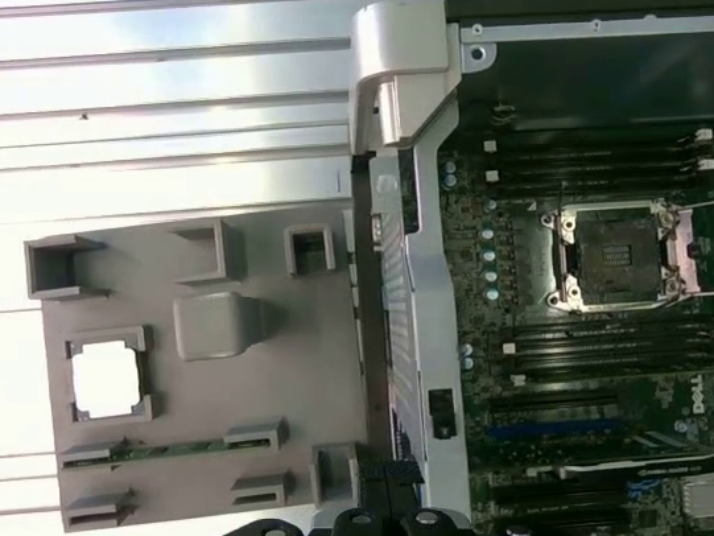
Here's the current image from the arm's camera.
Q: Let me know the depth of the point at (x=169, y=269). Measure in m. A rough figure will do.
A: 0.37 m
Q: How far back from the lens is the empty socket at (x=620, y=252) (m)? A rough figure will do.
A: 0.36 m
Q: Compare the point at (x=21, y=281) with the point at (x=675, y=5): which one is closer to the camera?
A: the point at (x=675, y=5)
